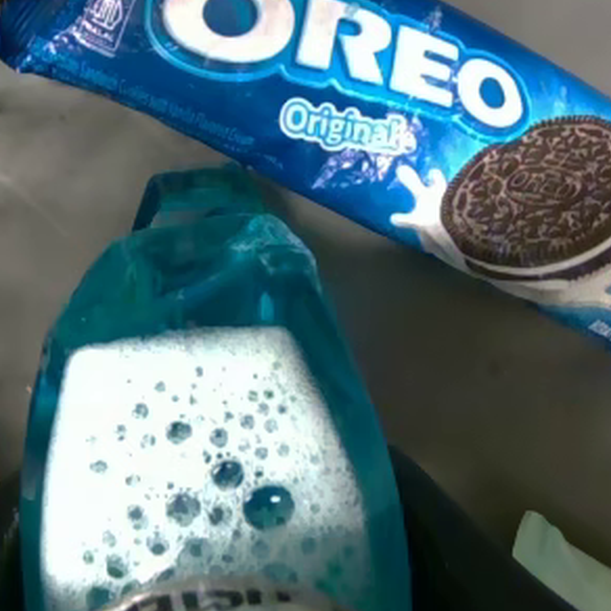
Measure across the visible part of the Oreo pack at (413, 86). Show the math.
Physical size ≈ 5.4 cm
Edges: (350, 217), (451, 10)
Size in pixels = √((451 − 350)² + (217 − 10)²) = 230 px
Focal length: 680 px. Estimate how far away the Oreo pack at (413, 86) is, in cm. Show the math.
Distance = focal length × physical size / size in pixels = 680 × 5.4 / 230 = 16.0 cm
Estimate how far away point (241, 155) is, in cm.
16.9
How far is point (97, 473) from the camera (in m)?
0.07
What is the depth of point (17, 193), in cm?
18.8
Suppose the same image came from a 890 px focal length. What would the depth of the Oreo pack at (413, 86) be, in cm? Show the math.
Distance = focal length × physical size / size in pixels = 890 × 5.4 / 230 = 20.9 cm
